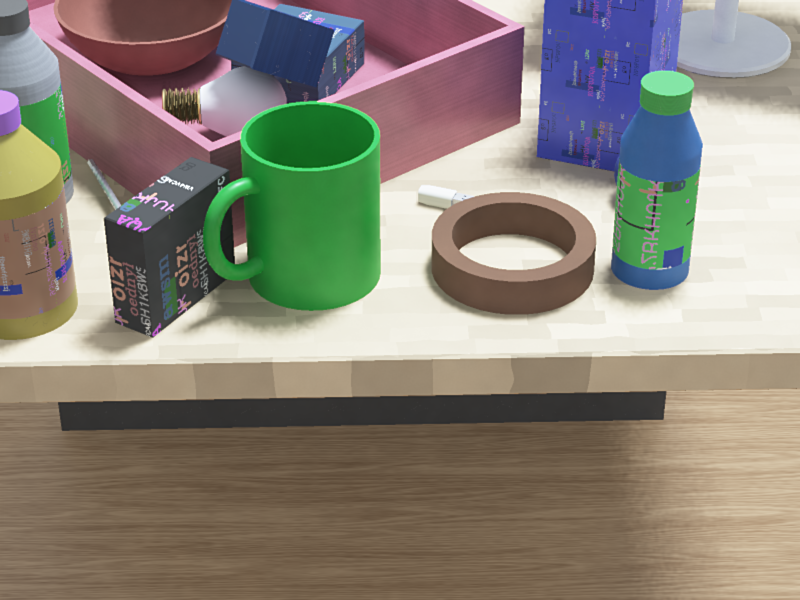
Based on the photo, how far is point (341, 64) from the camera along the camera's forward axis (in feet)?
4.228

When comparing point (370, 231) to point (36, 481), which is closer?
point (370, 231)

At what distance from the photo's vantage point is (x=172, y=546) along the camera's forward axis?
201.9cm

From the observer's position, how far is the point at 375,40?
4.424 feet

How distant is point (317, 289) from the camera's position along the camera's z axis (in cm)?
106.8

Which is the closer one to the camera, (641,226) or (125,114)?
(641,226)

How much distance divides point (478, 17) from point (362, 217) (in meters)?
0.250

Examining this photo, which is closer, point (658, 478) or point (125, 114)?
point (125, 114)

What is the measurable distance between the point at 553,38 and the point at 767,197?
175mm

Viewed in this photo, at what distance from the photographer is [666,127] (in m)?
1.039

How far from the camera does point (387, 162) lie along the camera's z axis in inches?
46.88

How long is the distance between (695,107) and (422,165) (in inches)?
8.31

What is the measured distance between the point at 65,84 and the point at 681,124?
42.1cm

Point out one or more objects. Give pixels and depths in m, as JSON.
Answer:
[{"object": "bowl", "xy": [143, 28], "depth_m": 1.365}]

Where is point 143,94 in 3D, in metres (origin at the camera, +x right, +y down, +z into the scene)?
(-0.184, -0.147, 1.291)

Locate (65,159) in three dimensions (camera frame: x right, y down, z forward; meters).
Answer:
(-0.216, -0.091, 1.162)

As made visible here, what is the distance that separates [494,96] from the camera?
1232 millimetres

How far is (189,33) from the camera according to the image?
1.358 meters
